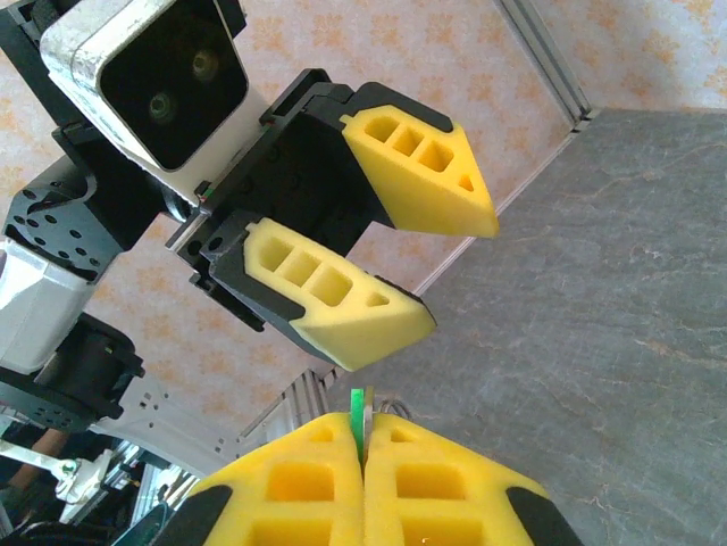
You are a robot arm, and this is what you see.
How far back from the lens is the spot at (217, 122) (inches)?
5.6
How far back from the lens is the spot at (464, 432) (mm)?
544
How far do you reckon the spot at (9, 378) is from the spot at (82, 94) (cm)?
38.9
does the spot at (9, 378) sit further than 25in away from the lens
no
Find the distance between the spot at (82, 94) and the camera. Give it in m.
0.114
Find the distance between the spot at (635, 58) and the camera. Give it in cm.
63.8
